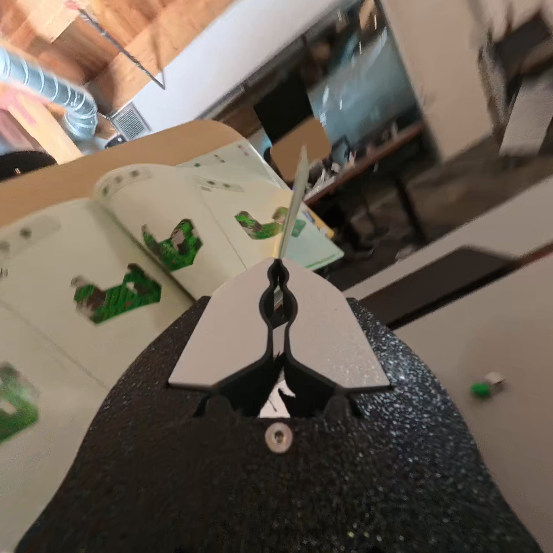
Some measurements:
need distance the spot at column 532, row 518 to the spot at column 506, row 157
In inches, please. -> around 131.1 in
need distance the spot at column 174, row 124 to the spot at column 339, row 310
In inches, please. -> around 160.8 in
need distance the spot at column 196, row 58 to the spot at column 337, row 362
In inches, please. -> around 164.6 in
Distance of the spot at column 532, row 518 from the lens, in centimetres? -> around 14.6 cm
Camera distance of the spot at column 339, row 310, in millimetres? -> around 89 mm
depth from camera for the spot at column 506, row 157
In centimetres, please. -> around 232.0 cm
